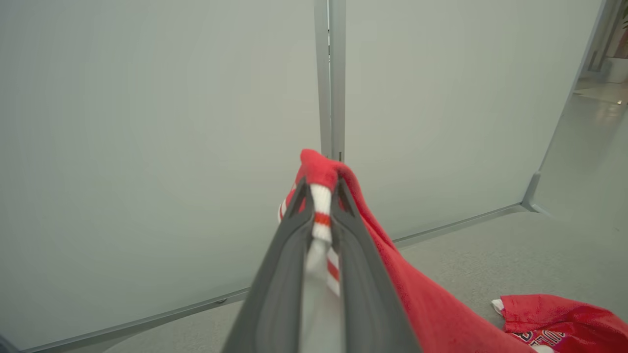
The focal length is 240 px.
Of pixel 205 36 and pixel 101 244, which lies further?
pixel 101 244

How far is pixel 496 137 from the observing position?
2.772 feet

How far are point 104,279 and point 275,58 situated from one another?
72.7 cm

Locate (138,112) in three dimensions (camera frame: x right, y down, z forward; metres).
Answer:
(-0.351, -0.116, 0.476)

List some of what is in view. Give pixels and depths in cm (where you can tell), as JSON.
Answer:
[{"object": "red garment", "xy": [432, 304]}, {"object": "white ribbed cuff", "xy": [321, 205]}, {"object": "grip stand pale wall panels", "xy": [147, 122], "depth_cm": 49.2}, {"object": "metal post", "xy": [324, 73], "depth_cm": 55.8}]

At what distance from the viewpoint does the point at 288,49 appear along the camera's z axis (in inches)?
20.14

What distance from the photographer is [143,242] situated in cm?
60.9

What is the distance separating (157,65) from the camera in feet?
1.470

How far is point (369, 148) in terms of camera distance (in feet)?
2.319

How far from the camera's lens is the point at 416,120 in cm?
71.3

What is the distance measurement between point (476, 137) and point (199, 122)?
86.7cm

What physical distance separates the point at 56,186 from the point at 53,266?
0.239 metres

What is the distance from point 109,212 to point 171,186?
155 millimetres

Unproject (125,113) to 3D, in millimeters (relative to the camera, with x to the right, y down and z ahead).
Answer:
(-374, -112, 471)

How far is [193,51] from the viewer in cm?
45.7

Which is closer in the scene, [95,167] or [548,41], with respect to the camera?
[95,167]

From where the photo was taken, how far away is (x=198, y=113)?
1.687 feet

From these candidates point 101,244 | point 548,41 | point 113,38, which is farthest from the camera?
point 548,41
